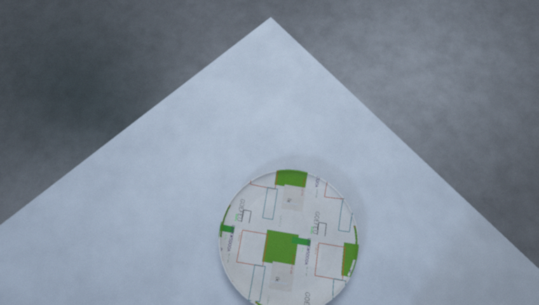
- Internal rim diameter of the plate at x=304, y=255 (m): 0.172
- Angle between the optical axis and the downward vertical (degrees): 16
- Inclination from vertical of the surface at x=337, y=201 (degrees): 66
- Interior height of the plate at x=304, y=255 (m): 0.011
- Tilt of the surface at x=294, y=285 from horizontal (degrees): 0
